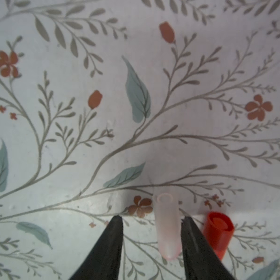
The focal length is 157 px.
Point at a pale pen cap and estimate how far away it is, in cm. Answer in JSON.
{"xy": [167, 228], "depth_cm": 9.8}
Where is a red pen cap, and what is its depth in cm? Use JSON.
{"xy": [218, 233], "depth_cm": 9.1}
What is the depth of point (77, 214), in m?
0.10
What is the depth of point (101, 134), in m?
0.09
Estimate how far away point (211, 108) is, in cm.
8.9
